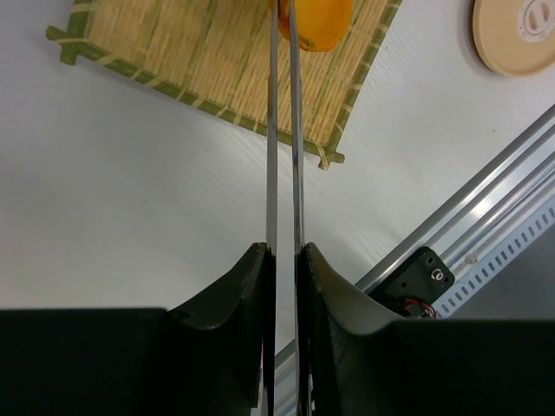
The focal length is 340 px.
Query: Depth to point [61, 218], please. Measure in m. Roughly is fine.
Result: 0.27 meters
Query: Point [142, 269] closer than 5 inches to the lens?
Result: no
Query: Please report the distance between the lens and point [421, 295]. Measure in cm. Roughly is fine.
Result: 40 centimeters
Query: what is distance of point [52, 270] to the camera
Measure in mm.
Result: 285 millimeters
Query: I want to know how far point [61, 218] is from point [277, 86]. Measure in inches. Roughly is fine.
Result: 8 inches
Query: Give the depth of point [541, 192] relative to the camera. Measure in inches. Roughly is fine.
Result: 16 inches
